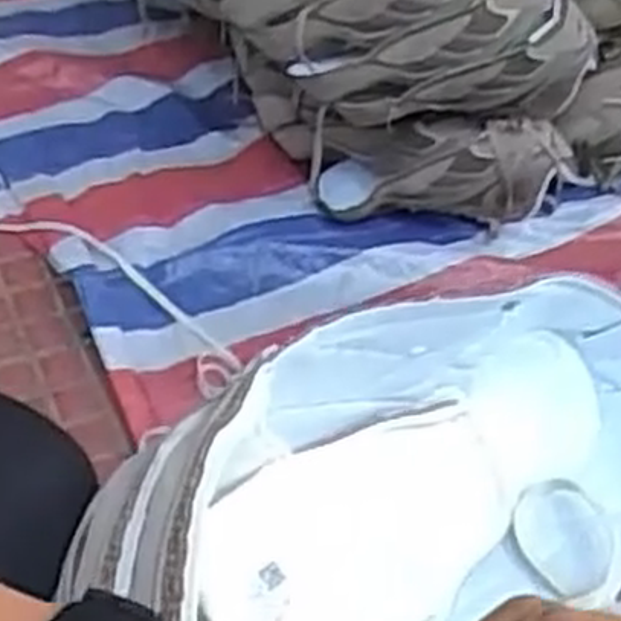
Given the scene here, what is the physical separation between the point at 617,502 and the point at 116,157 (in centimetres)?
80.3

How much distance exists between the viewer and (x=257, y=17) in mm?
1013

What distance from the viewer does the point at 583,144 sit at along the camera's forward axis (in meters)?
1.116

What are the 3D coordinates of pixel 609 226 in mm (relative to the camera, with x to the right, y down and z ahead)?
(295, -83, 1145)

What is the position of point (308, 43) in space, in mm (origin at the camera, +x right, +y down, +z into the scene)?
(-1, -234, 1005)

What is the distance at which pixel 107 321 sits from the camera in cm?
101.7

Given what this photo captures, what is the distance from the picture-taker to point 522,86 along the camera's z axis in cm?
100.4

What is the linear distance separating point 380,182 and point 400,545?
26.00 inches

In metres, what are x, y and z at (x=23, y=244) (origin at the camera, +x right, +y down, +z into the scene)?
(-0.271, -0.063, 1.097)

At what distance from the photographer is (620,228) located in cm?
114.1

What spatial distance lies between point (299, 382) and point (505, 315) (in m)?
0.092

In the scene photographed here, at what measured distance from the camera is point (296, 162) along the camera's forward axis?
1.174 m

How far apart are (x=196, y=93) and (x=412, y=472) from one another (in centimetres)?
84.5

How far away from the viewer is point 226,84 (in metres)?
1.247

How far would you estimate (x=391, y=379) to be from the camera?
0.478m

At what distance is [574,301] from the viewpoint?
494 millimetres

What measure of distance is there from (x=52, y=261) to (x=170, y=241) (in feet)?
0.370

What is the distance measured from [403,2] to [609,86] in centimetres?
25.3
